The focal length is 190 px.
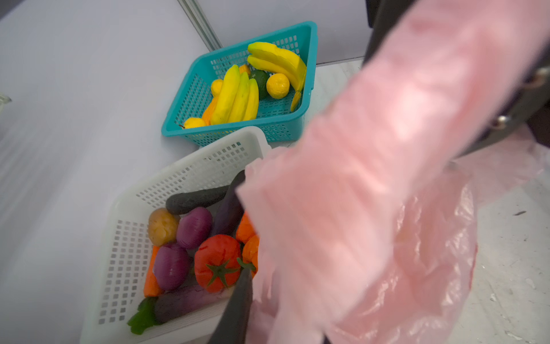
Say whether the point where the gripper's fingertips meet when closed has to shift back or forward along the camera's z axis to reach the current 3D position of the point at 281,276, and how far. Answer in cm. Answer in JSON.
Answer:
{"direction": "back", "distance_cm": 1.8}

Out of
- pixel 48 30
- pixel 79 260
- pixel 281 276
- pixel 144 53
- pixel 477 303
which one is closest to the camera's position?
pixel 281 276

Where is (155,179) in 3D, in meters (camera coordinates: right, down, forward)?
(-0.227, 0.019, 0.385)

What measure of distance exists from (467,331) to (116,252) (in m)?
0.530

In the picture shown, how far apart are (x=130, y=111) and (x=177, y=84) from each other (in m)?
0.148

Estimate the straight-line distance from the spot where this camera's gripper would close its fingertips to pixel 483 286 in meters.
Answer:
0.298

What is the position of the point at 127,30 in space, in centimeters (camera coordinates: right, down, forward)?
(-29.7, -27.0, 40.2)

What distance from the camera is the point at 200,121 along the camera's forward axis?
469mm

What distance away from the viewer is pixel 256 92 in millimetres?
465

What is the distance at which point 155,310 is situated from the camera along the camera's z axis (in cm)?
32.5

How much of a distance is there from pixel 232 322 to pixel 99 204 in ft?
1.469

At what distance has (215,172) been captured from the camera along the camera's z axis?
397mm

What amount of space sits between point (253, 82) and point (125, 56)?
271 millimetres

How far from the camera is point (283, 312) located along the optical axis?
69mm

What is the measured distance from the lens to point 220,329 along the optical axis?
0.202 feet

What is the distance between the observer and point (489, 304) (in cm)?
22.1

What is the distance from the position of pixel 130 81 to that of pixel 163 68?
9.3cm

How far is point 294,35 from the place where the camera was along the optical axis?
0.447 m

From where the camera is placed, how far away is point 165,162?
0.494m

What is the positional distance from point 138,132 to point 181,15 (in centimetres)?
32.1

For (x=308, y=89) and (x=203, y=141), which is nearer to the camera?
(x=308, y=89)

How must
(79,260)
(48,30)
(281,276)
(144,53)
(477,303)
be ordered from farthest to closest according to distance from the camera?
(144,53), (79,260), (48,30), (477,303), (281,276)

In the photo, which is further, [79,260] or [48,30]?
[79,260]

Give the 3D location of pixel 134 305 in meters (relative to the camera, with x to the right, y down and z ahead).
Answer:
(-0.240, 0.226, 0.341)

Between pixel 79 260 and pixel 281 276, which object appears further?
pixel 79 260

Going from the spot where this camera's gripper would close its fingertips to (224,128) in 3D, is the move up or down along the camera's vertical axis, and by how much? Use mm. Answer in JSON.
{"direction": "up", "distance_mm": 124}

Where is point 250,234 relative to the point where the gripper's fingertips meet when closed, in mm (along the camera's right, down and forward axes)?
(-32, 50, 228)
